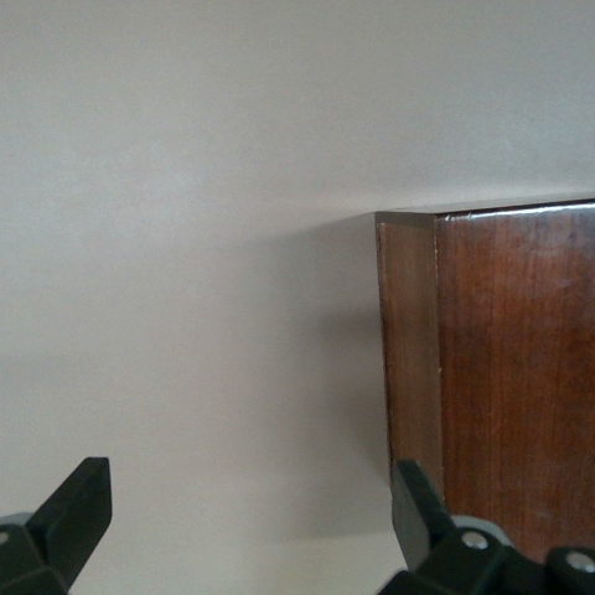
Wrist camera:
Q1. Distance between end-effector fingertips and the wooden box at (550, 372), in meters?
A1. Around 0.282m

